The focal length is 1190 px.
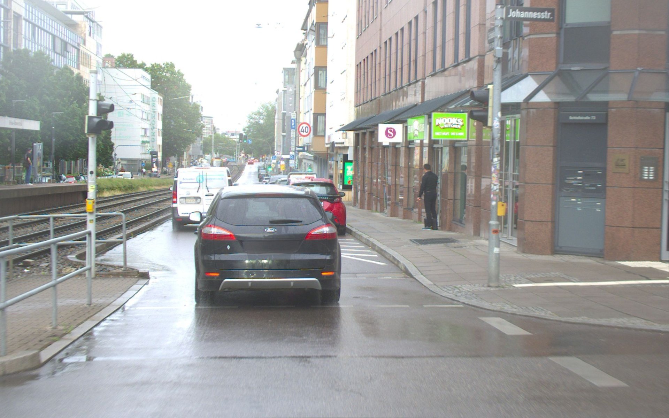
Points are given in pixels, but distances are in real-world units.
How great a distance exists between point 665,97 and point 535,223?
11.3ft

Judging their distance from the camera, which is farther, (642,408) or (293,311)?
(293,311)

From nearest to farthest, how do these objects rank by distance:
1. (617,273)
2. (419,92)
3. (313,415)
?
(313,415) < (617,273) < (419,92)

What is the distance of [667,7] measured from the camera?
64.6 feet

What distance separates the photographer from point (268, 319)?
13350 millimetres

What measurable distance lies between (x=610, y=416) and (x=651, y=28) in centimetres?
1307

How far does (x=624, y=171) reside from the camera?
20.1 meters

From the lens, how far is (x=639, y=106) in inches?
783

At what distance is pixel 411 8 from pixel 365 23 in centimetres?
2183

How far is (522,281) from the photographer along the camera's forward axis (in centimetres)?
1723

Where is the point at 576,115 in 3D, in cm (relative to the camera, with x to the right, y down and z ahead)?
(425, -155, 2071)

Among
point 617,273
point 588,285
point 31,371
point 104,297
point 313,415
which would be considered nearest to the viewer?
point 313,415

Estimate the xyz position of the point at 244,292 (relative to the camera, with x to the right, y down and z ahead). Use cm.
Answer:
(-103, 101, 1391)

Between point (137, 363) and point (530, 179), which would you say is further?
point (530, 179)

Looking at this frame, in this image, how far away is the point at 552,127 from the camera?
2098 centimetres

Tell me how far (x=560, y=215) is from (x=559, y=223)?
0.14 metres

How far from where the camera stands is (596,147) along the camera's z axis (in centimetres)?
2060

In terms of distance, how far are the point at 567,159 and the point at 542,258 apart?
1.94 metres

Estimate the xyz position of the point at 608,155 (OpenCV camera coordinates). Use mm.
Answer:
(4740, -844, 20513)

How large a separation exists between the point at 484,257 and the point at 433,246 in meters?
2.83

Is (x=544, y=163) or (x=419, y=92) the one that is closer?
(x=544, y=163)

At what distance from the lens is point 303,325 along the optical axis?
13.6 m

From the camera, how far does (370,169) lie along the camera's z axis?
54.8 m
